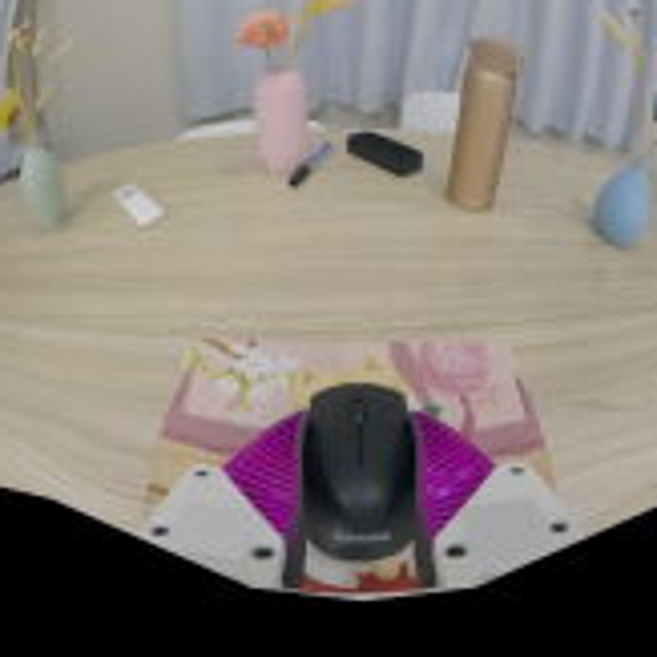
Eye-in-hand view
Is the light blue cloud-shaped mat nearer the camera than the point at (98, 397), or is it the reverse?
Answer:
This photo doesn't show any light blue cloud-shaped mat.
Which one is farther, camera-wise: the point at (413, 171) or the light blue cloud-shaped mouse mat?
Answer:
I don't see the light blue cloud-shaped mouse mat anywhere in the frame.
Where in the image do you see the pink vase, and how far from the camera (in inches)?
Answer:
(284, 118), 15.4 inches
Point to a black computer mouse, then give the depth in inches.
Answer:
(360, 461), 4.8 inches
